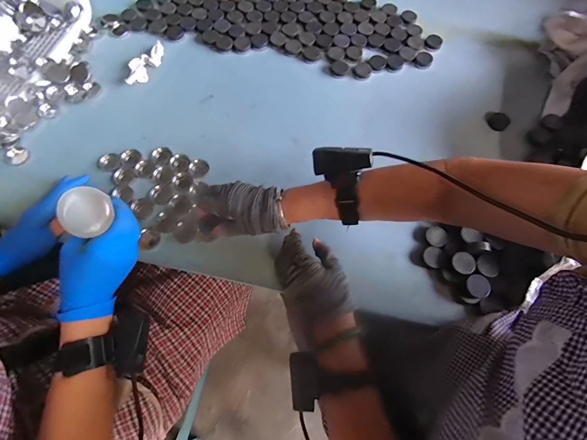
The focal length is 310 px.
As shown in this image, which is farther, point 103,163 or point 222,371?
point 222,371

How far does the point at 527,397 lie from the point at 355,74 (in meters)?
0.562

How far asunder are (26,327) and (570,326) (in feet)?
2.091

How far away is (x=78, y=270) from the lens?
0.364 metres

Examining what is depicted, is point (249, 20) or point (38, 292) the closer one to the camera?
point (38, 292)

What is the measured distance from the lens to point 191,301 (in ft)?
1.698

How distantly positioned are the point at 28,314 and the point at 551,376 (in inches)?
25.87

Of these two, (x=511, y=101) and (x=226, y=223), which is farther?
(x=511, y=101)

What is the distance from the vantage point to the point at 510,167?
311mm

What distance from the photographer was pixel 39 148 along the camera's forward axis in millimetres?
549

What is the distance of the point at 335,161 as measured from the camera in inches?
14.58

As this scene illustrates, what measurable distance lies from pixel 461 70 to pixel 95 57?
718 mm

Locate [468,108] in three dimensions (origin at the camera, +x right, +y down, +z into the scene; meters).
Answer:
(0.327, -0.209, 0.582)

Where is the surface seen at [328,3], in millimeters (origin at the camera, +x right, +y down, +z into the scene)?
(74, -466, 671)

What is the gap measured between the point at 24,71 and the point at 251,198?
529 millimetres

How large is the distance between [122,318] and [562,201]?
56.7 cm

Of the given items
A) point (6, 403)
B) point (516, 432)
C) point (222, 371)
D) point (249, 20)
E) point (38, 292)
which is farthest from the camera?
point (222, 371)

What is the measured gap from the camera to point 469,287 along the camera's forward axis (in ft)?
1.467

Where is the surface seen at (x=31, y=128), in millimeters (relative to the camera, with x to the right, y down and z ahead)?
(-467, -163, 556)

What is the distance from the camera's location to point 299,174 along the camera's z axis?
56.8cm

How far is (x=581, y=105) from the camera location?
22.39 inches

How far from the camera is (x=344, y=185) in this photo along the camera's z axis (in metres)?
0.380

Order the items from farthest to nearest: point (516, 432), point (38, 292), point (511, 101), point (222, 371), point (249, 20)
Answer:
point (222, 371)
point (249, 20)
point (511, 101)
point (38, 292)
point (516, 432)
